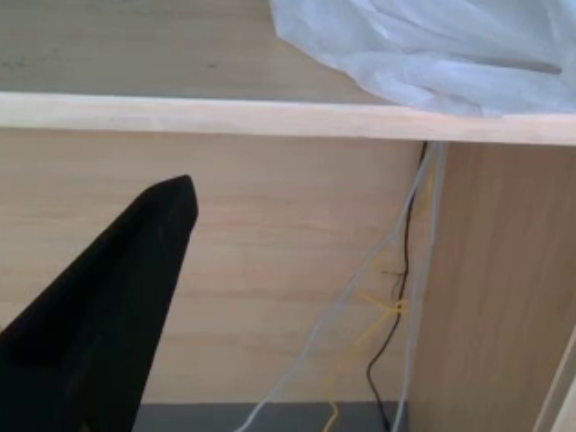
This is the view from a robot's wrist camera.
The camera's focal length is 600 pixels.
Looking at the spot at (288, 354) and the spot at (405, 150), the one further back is the spot at (288, 354).
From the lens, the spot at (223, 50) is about 337 millimetres away.
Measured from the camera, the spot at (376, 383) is 1147 millimetres away.
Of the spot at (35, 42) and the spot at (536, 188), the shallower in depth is the spot at (35, 42).
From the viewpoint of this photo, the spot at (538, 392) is 479 millimetres away.
